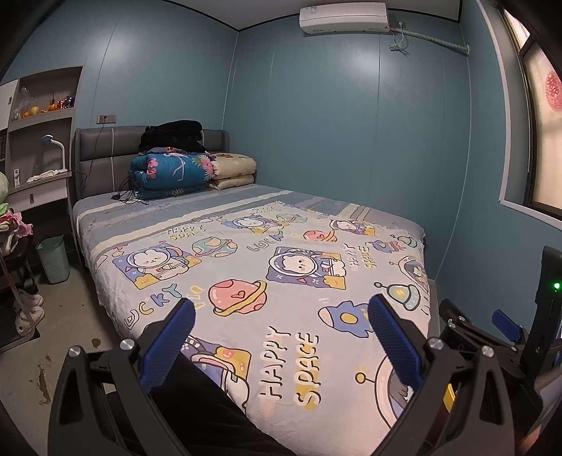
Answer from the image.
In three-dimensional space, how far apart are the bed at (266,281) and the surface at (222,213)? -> about 0.70 m
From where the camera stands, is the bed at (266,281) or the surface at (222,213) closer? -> the bed at (266,281)
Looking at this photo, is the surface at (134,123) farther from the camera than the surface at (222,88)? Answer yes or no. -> no
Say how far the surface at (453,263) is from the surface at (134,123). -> about 2.97 m
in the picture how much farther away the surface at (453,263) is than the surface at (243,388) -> about 0.92 m
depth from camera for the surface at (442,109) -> about 1.17 m
